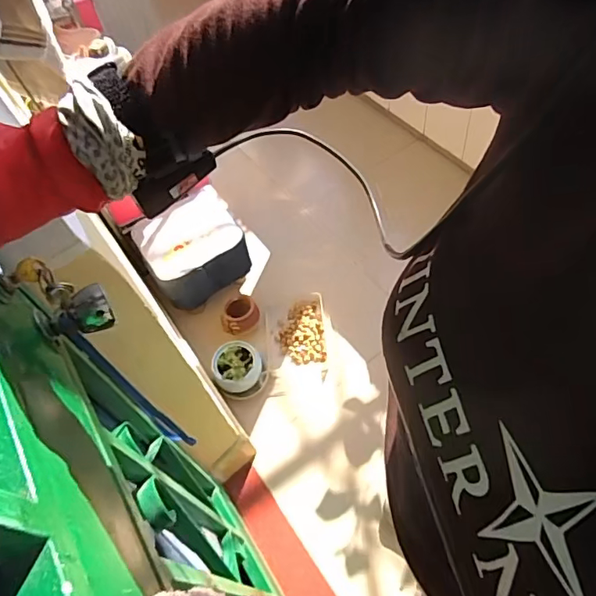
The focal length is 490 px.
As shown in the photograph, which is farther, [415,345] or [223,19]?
[223,19]

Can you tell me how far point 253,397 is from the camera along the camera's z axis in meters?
1.36

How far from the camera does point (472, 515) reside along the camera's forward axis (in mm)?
216

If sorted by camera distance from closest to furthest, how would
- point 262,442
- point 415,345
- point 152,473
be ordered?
1. point 415,345
2. point 152,473
3. point 262,442

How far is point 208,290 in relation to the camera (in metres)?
1.44

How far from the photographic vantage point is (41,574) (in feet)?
0.87

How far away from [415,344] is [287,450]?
3.678 feet

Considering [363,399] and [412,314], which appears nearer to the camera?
[412,314]

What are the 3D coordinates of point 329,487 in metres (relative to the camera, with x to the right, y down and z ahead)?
(0.082, 0.444, 1.242)

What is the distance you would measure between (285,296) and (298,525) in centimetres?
61.5

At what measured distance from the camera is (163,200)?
0.40m

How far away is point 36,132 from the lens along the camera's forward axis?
328 mm

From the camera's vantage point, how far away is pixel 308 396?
4.484 feet

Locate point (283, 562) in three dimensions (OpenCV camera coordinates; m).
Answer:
(-0.023, 0.570, 1.166)

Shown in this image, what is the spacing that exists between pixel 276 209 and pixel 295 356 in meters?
0.55

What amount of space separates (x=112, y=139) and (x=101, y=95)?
3.0 cm

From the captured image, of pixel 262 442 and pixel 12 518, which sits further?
pixel 262 442

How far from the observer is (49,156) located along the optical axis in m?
0.33

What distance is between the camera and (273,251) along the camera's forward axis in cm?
162.3

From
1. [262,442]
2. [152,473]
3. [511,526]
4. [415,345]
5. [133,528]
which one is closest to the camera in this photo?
[511,526]

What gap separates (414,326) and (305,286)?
4.261ft

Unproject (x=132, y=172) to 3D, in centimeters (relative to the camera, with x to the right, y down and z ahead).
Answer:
(-11.0, -8.6, 33.7)

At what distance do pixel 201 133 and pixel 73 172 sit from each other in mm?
88
